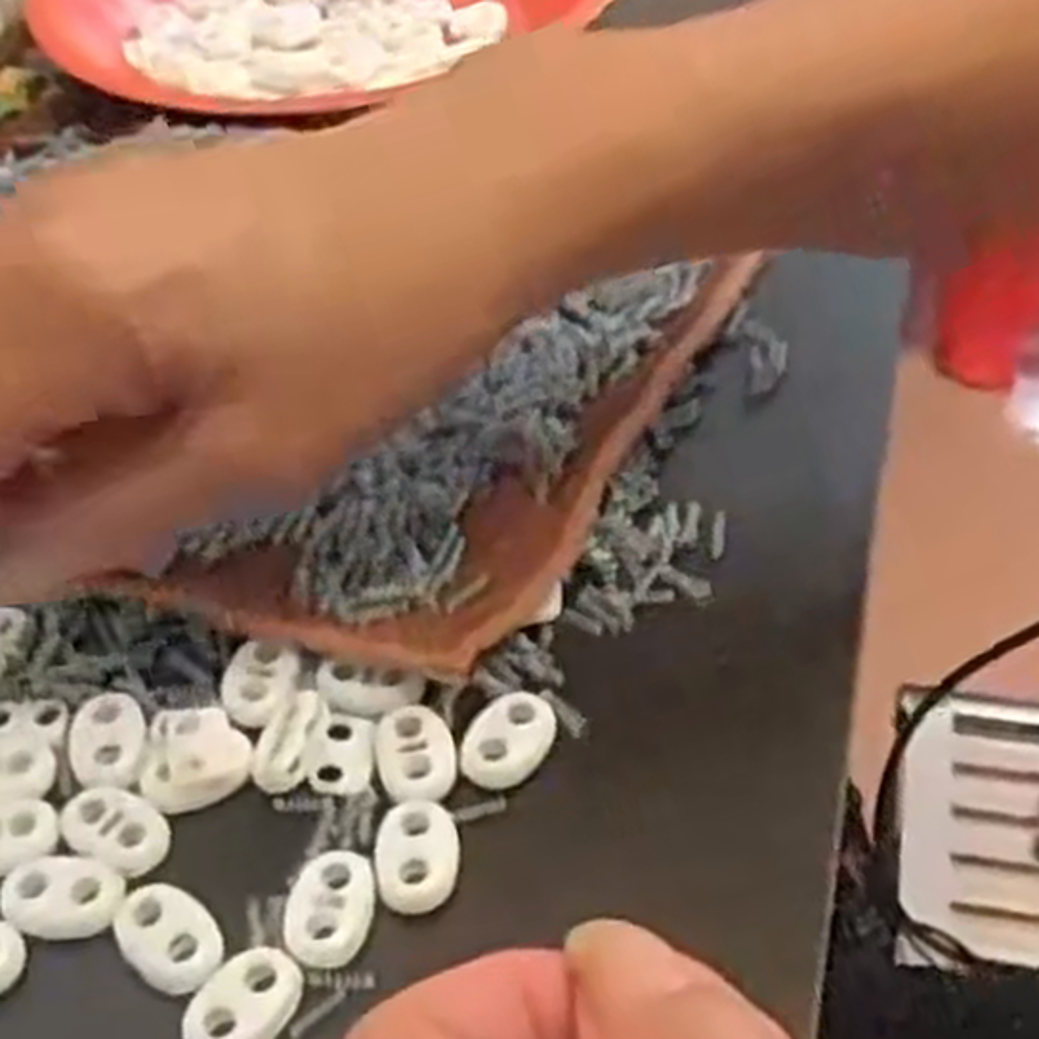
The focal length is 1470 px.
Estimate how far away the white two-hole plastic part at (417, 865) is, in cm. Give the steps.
Endpoints: (417, 801), (417, 915)
True span ≈ 2.1 cm
Span in the image = 915 − 801 = 114 px
Depth = focal length × true span ÷ span in the image = 1470 × 2.1 ÷ 114 = 27.1 cm
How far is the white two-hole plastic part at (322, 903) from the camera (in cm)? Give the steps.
Endpoints: (328, 851), (328, 970)
True span ≈ 2.1 cm
Span in the image = 970 − 851 = 119 px
Depth = focal length × true span ÷ span in the image = 1470 × 2.1 ÷ 119 = 25.9 cm
